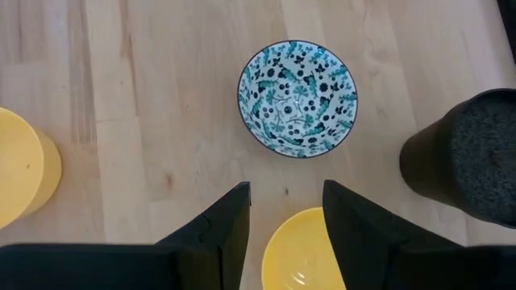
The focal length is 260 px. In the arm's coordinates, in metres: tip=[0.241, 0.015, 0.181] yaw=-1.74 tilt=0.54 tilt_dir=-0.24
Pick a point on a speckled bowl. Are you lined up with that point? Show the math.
Speckled bowl: pixel (297, 98)
Where the gripper would land: (261, 192)
Gap right in the picture ≈ 0.041 m
Gap up in the picture ≈ 0.107 m
Picture right, in the arm's axes = (cos(yaw), sin(yaw)) = (cos(-1.74), sin(-1.74)) = (-0.168, -0.986)
Picture up, in the arm's axes = (-sin(yaw), cos(yaw)) = (0.986, -0.168)
Move = gap right × picture right + gap up × picture up = 0.041 × (-0.168, -0.986) + 0.107 × (0.986, -0.168) = (0.099, -0.058) m
Goal = tip + move = (0.241, 0.015) + (0.099, -0.058) = (0.340, -0.043) m
Length of the move = √(0.099² + (-0.058)²) = 0.115 m
Lined up (within 0.02 m)? 0.115 ≥ 0.02, so no
